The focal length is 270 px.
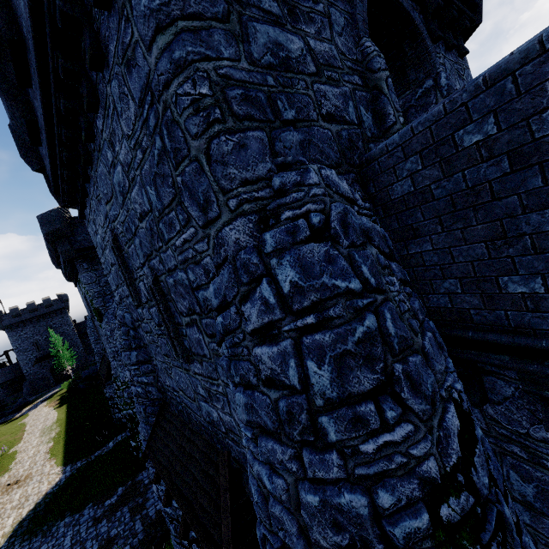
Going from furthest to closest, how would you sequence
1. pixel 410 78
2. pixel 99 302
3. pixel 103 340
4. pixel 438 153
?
pixel 103 340, pixel 99 302, pixel 410 78, pixel 438 153

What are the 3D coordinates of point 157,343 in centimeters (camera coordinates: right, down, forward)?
(-311, 184, 730)

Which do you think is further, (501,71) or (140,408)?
(140,408)

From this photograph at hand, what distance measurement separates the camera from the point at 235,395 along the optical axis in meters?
3.29

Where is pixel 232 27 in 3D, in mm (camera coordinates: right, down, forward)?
(-438, -2603, 2887)

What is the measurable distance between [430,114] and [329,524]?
4.08 metres

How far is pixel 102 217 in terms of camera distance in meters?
7.50

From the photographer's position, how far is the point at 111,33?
11.6 feet

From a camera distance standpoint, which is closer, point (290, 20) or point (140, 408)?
point (290, 20)

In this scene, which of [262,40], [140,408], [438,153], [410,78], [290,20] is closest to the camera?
[438,153]

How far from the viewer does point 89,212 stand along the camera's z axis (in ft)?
28.6

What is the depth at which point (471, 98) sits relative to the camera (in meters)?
2.48

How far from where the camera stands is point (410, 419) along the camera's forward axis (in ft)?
7.96

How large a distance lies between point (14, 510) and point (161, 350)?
2042 centimetres

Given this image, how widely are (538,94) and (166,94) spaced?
3378 mm

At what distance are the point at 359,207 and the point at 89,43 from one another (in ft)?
14.3

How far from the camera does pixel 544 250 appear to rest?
2396 mm

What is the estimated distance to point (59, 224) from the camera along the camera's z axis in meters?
17.1

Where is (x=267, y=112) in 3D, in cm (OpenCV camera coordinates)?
(-8, -176, 298)

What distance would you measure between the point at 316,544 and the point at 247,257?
282 centimetres

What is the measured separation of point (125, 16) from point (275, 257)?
3.32 m

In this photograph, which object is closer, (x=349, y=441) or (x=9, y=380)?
(x=349, y=441)

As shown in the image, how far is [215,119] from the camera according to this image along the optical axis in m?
2.71
